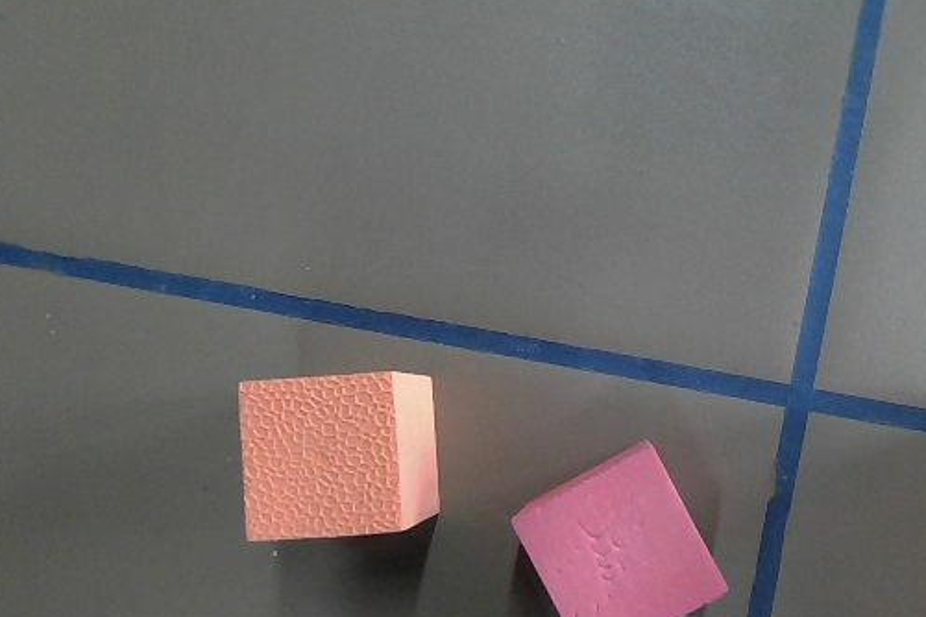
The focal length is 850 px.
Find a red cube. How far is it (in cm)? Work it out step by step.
Position in the image: (620, 549)
Edges: (545, 592), (688, 515)
Apparent span = sqrt((688 - 545)^2 + (592 - 515)^2) = 162 px
Physical span ≈ 6.0 cm
Distance from the camera = focal length * physical span / apparent span = 850 * 6.0 / 162 = 31.5 cm
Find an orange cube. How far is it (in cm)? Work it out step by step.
Position in the image: (341, 455)
Edges: (242, 461), (436, 450)
Apparent span = sqrt((436 - 242)^2 + (461 - 450)^2) = 194 px
Physical span ≈ 7.8 cm
Distance from the camera = focal length * physical span / apparent span = 850 * 7.8 / 194 = 34.2 cm
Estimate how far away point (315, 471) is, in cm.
31.8
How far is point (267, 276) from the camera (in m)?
0.382
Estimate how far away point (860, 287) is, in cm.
36.9
